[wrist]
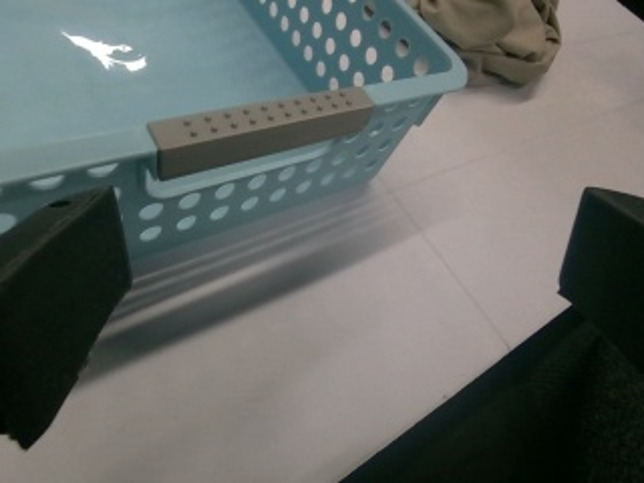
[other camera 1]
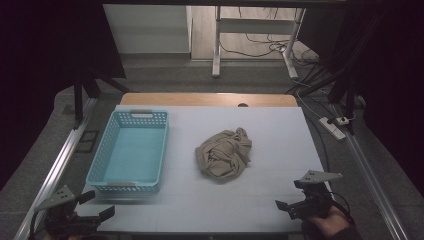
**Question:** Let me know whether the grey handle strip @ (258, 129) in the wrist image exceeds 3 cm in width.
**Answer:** No.

